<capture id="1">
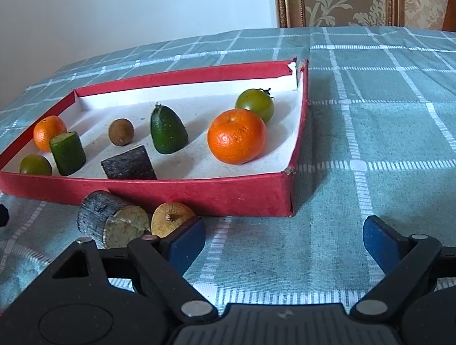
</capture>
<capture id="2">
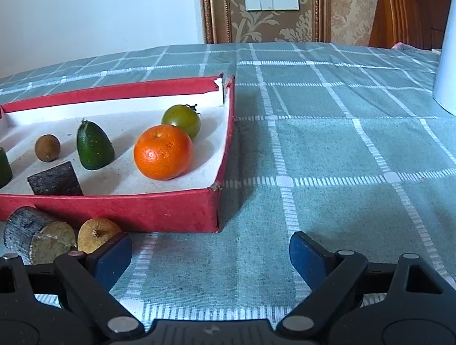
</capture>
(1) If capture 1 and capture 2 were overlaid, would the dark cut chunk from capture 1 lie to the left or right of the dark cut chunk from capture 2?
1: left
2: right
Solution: 2
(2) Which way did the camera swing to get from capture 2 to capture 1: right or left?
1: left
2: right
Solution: 1
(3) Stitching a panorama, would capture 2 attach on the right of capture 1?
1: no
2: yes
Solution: 2
